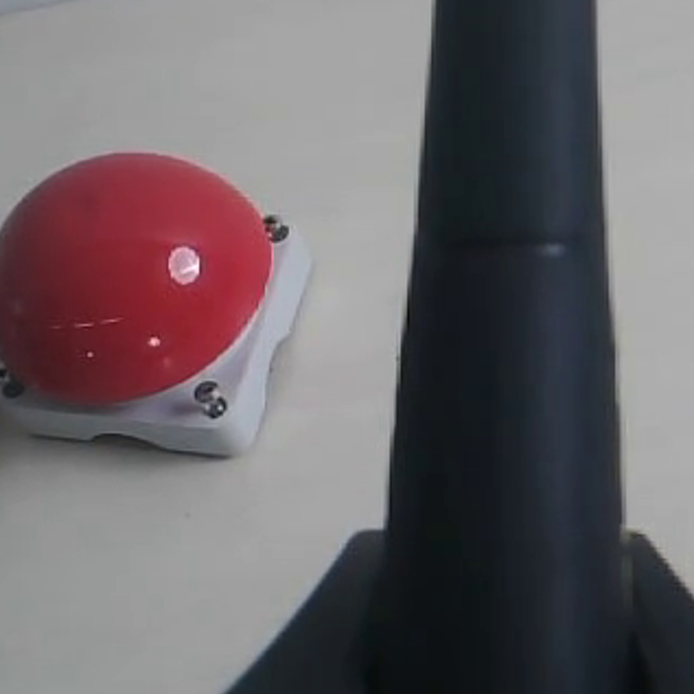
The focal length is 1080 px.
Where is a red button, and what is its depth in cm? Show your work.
Location: (132, 281)
Endpoints: (127, 438), (161, 153)
Size in the image = √((161 − 127)² + (438 − 153)²) = 287 px
Physical size ≈ 9.2 cm
Depth = focal length × physical size ÷ size in the image = 1080 × 9.2 ÷ 287 = 34.6 cm
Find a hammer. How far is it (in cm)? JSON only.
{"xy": [511, 325], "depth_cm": 9.1}
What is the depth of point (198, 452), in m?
0.353
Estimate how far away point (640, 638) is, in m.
0.088
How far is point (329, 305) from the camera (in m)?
0.385
